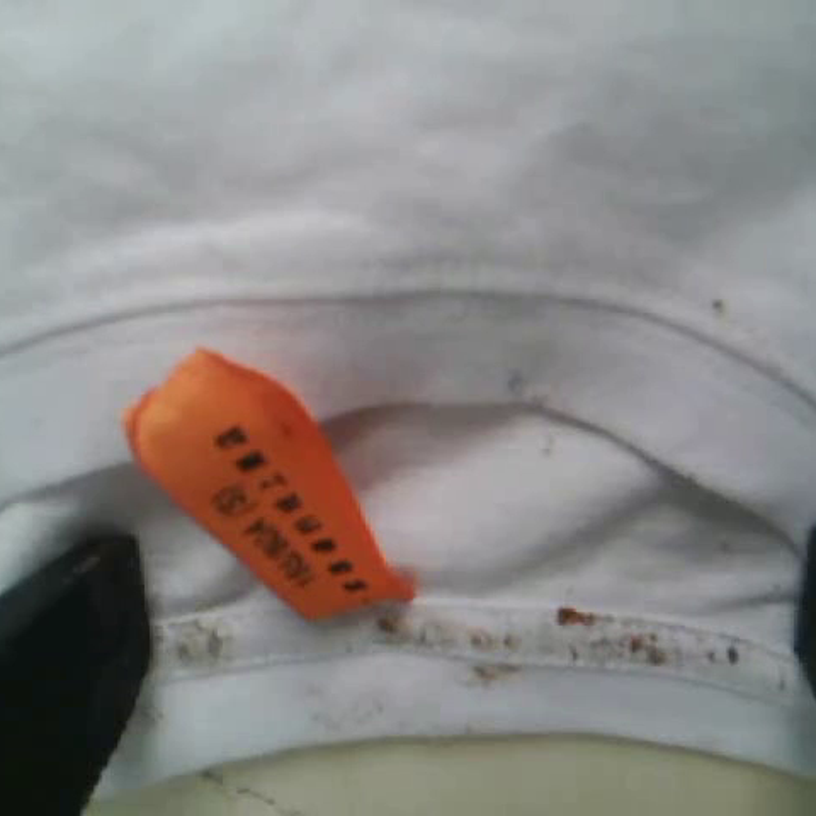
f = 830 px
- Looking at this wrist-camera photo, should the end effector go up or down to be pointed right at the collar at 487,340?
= up
